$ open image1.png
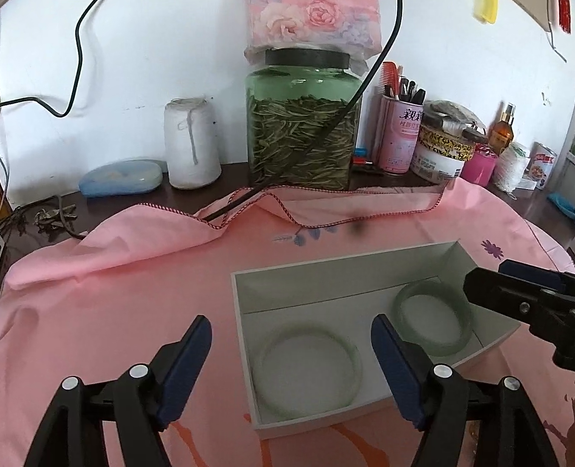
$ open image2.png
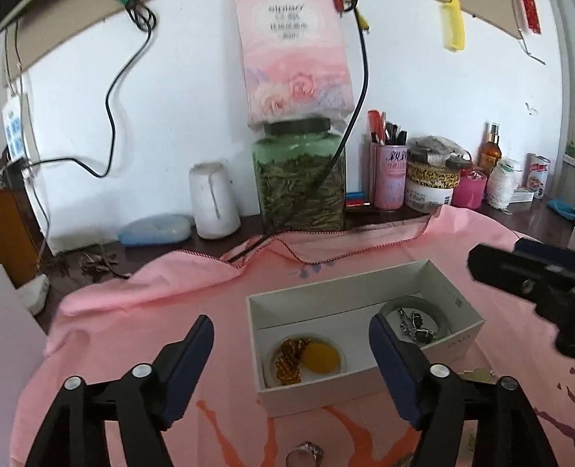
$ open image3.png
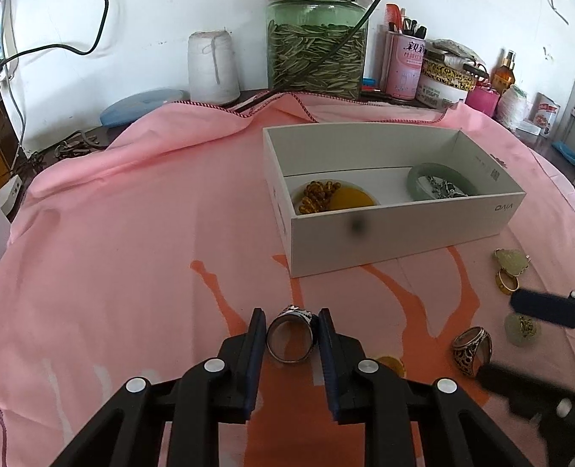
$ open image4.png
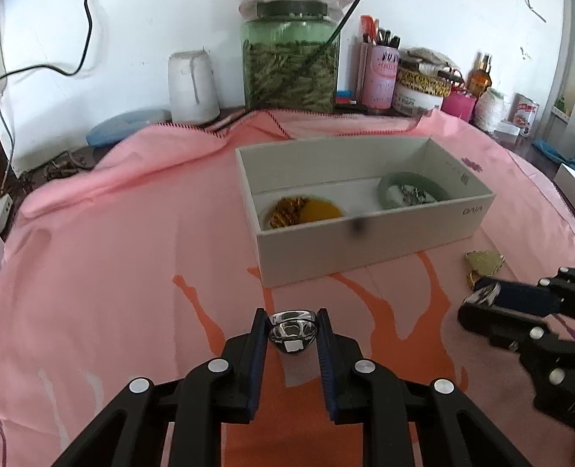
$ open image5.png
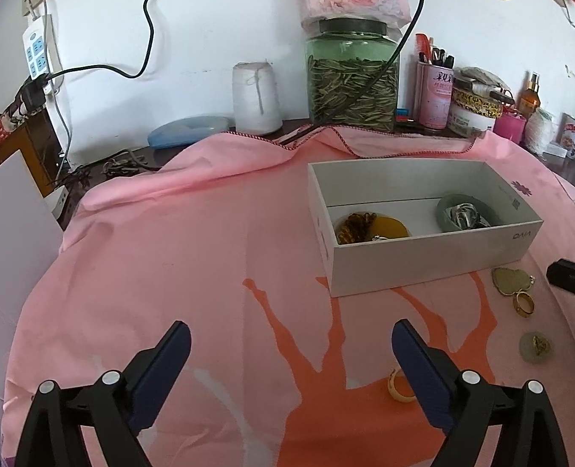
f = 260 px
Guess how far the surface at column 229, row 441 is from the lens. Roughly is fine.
Around 0.10m.
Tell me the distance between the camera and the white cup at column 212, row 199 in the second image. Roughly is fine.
It's about 0.38m away.
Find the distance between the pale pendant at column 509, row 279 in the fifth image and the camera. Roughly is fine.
Roughly 0.15m from the viewpoint.
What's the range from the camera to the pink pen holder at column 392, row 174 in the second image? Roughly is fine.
It's 0.41m away.
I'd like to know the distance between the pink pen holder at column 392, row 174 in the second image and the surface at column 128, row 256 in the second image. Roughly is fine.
It's about 0.48m.
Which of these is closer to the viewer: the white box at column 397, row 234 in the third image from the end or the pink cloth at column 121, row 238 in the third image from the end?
Looks like the white box.
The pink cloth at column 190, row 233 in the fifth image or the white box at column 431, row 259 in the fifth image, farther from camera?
The more distant is the pink cloth.
